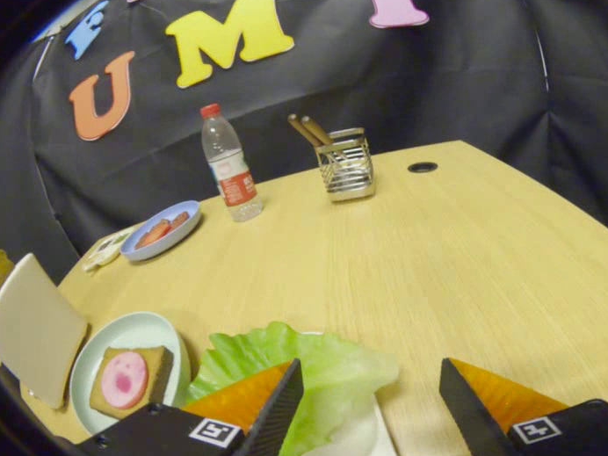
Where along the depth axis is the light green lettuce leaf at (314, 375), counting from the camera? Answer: 17.6 cm
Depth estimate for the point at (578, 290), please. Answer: 15.5 cm
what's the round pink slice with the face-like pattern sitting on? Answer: It's on a square piece of bread, which is on a pale plate.
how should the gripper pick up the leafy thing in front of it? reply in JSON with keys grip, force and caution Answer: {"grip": "pinch a thick part of the leaf", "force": "light", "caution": "it can tear or crush, so close slowly and lift gently"}
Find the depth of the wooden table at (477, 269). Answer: 23.4 cm
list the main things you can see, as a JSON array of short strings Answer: ["table", "lettuce leaf", "plastic bottle", "wire basket", "plate with bread", "blue dish with reddish food", "colorful letters", "black backdrop", "gripper fingers"]
